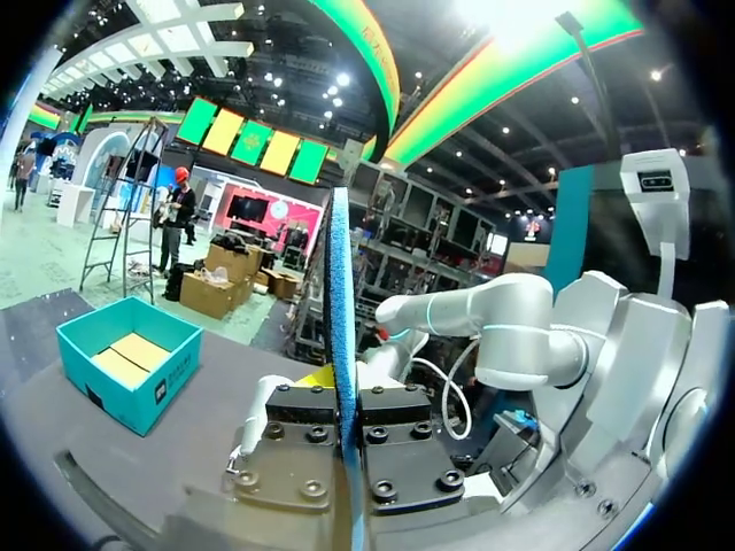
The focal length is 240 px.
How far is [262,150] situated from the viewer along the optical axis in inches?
239.09

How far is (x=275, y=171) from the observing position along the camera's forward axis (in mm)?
6248

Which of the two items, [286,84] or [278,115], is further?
[278,115]

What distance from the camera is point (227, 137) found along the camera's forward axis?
5.653 metres

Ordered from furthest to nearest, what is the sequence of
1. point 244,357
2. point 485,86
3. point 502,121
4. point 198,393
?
point 502,121, point 485,86, point 244,357, point 198,393

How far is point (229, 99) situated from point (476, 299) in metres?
8.488

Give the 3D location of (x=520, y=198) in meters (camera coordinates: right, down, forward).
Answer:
(5.098, -2.407, 6.151)

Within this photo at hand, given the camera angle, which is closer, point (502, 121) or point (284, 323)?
point (284, 323)

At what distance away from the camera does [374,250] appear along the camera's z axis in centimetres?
235.6

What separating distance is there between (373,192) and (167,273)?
3.148m

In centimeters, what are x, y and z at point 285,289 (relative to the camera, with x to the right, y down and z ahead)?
(-128.8, 27.0, 413.8)

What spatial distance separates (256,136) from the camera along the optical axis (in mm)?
5938

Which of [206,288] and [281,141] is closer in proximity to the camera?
[206,288]

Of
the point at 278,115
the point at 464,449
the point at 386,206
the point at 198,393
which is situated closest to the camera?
the point at 198,393

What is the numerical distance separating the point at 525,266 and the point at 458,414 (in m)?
5.626

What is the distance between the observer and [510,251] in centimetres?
634.3

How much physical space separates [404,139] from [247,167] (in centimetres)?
446.2

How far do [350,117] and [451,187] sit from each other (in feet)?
12.081

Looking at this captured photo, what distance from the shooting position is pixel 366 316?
2.480 m

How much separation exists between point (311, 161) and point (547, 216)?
745.8 centimetres

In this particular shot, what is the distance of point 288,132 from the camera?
6.189m

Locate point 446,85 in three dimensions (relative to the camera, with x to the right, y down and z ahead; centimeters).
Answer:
(156.7, -339.0, 317.4)

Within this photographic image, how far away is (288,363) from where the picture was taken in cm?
91.4
